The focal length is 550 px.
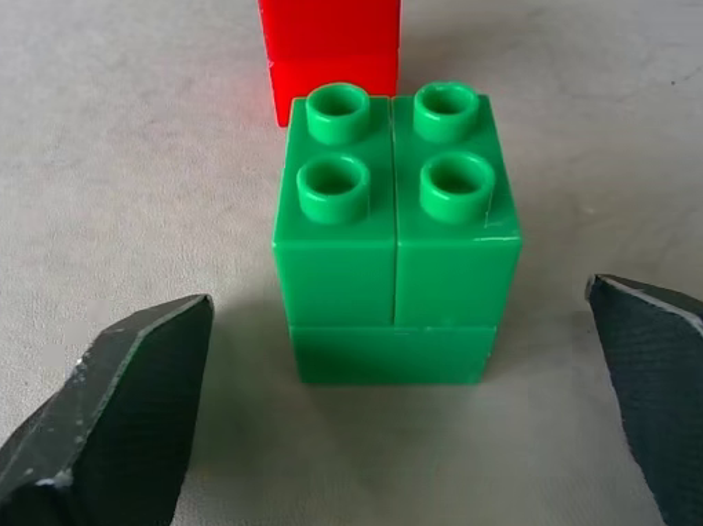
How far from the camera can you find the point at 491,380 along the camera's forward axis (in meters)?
0.096

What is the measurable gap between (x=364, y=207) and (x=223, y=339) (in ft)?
0.147

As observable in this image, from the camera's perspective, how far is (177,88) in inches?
6.03

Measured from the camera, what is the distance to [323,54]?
0.127 meters

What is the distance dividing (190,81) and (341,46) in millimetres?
52

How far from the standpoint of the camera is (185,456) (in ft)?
0.261

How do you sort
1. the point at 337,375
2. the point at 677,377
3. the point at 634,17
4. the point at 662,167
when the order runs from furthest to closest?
1. the point at 634,17
2. the point at 662,167
3. the point at 337,375
4. the point at 677,377

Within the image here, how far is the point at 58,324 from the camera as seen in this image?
0.105 m

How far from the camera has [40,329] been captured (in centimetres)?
10.4

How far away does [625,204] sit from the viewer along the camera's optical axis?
121 mm

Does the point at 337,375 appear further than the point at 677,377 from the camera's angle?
Yes

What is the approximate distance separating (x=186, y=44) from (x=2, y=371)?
112mm

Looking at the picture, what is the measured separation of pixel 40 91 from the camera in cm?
15.5

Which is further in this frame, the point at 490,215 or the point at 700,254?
the point at 700,254

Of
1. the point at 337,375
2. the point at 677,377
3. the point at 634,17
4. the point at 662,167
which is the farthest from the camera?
the point at 634,17

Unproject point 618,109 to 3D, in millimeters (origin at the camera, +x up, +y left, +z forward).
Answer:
(40, -70, 143)

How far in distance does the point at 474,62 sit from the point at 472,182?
9.4 centimetres

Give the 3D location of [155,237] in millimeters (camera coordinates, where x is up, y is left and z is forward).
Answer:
(6, 43, 119)

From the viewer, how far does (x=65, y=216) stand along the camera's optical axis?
0.123m

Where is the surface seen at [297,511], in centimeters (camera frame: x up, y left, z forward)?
(-3.9, 0.8, 8.3)

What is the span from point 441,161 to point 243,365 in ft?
0.169

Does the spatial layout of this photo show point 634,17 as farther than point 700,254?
Yes

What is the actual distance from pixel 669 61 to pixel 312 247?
0.456 ft
